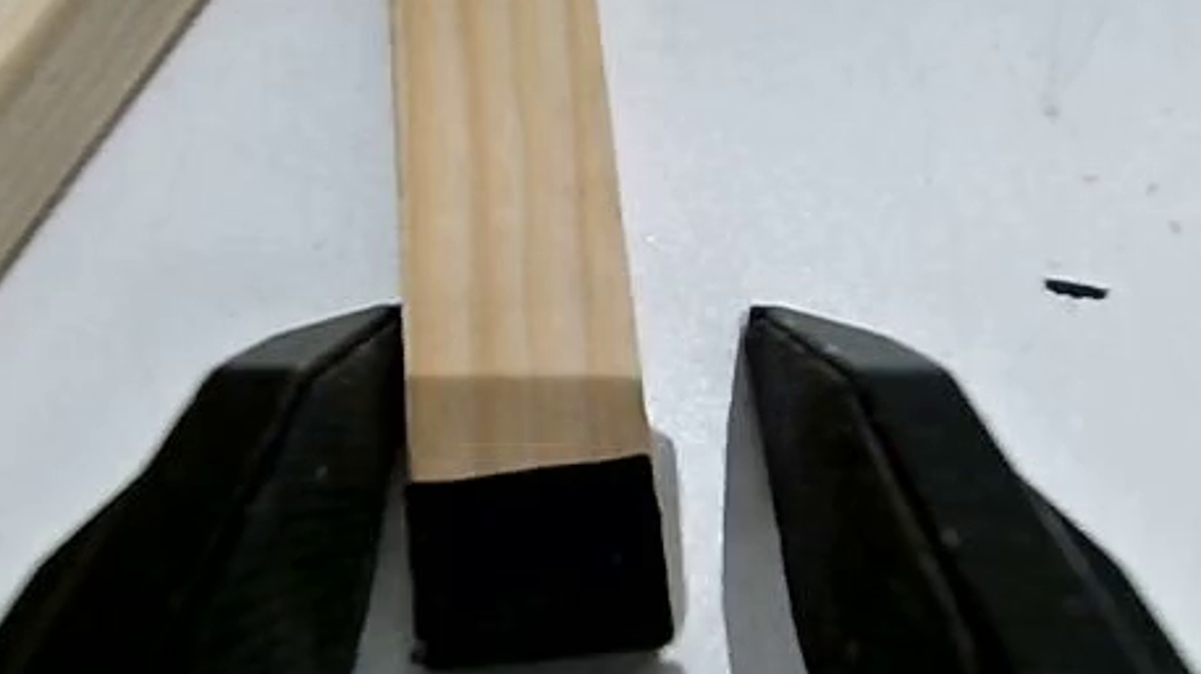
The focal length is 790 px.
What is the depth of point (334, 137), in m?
0.11
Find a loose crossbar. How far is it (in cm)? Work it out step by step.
Pixel: (499, 74)
Endpoints: (397, 138), (612, 128)
Size in the image = sqrt((612 - 397)**2 + (138 - 128)**2) = 215 px
Actual size ~ 2.6 cm
Depth = focal length * actual size / size in the image = 790 * 2.6 / 215 = 9.6 cm
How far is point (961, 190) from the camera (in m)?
0.10
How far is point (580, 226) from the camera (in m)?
0.09
